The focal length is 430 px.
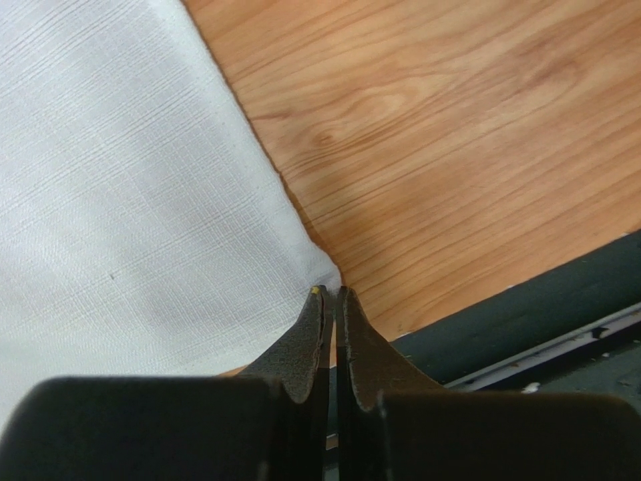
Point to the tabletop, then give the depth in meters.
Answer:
(506,120), 0.131 meters

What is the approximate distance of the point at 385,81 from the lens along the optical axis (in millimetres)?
131

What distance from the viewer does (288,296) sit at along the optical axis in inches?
6.07

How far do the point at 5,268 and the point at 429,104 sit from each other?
0.159m

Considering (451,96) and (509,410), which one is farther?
(451,96)

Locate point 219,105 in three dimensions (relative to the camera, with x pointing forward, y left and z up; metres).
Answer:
(0.137, 0.032, 0.042)

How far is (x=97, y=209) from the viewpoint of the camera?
150 mm

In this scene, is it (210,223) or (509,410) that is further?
(210,223)

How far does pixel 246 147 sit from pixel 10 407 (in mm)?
148

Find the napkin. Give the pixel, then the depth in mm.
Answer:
(75, 170), 147 mm

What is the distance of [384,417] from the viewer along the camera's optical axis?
33mm

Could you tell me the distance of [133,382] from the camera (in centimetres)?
3.4

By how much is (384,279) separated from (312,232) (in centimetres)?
3.0

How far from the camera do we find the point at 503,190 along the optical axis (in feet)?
0.450

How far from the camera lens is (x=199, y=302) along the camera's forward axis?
0.158 m

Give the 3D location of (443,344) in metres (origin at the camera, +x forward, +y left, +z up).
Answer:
(0.172, -0.049, -0.042)

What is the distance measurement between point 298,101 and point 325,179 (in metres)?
0.026

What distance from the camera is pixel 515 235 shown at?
141 mm

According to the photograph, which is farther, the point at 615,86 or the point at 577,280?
the point at 577,280
